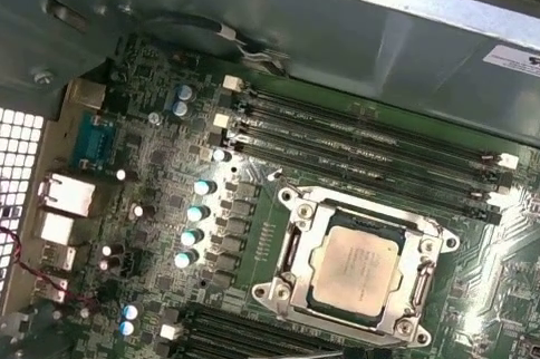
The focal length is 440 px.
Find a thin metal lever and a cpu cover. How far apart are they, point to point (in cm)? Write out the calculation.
Thin metal lever: pixel (296, 358), depth ≈ 24.4 cm
Cpu cover: pixel (420, 278), depth ≈ 23.9 cm
Offset across the image ≈ 8.1 cm
Depth offset = 24.4 − 23.9 = 0.5 cm
Total distance = √(offset across the image² + depth offset²) = √(8.1² + 0.5²) = 8.1 cm
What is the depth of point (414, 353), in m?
0.247
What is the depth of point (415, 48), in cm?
14.8
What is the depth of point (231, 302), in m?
0.248
